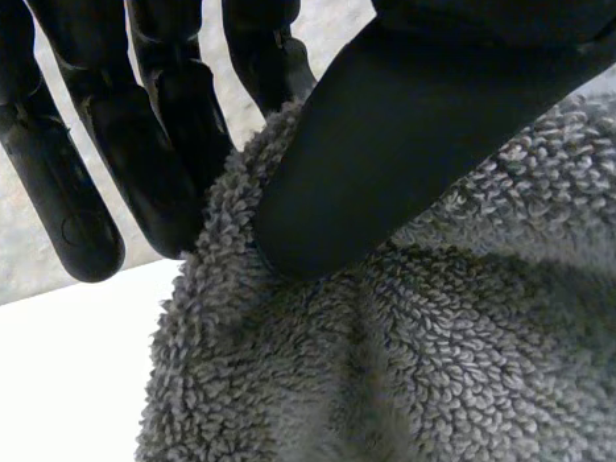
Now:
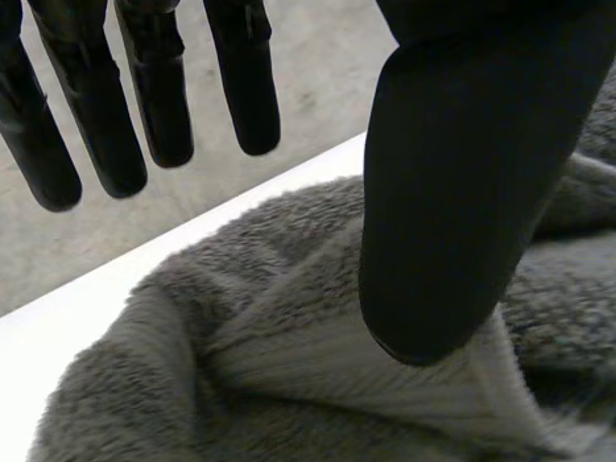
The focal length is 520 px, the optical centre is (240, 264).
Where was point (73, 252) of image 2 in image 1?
[55, 266]
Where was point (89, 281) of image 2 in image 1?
[65, 299]
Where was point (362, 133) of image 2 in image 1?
hidden
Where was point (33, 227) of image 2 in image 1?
[22, 235]
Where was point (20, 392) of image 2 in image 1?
out of view
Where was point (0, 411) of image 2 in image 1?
out of view
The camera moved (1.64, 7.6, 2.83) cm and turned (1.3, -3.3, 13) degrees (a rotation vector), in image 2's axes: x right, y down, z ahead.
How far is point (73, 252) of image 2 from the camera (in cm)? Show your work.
Match in image 1: (55, 266)
Lens distortion: small
With the camera's turn undone = (55, 266) rotated by (-1.3, 3.3, -13) degrees = (94, 315)
Disparity in y = 315 − 252 = 63 px
Pixels from centre = 315 − 264 = 51 px
Depth = (focal length × move down − pixels from centre × move ahead) ÷ disparity = (520 × 7.6 − 51 × 2.83) ÷ 63 = (3952 − 144.33) ÷ 63 = 3807.67 ÷ 63 = 60.4 cm
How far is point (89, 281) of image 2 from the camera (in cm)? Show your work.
Match in image 1: (65, 299)
Lens distortion: small
With the camera's turn undone = (65, 299) rotated by (-1.3, 3.3, -13) degrees = (111, 345)
Disparity in y = 345 − 281 = 64 px
Pixels from centre = 345 − 264 = 81 px
Depth = (focal length × move down − pixels from centre × move ahead) ÷ disparity = (520 × 7.6 − 81 × 2.83) ÷ 64 = (3952 − 229.23) ÷ 64 = 3722.77 ÷ 64 = 58.2 cm
